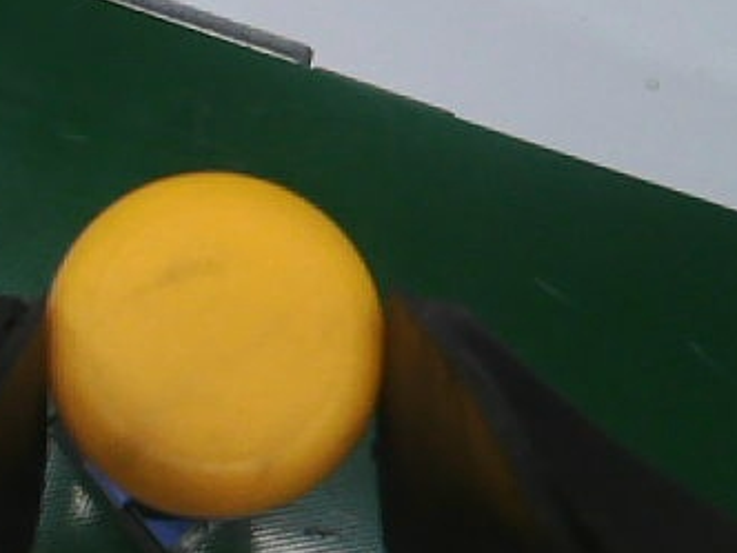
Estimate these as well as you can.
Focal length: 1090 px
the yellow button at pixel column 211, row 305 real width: 3.7 cm
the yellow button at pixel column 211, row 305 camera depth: 12.0 cm
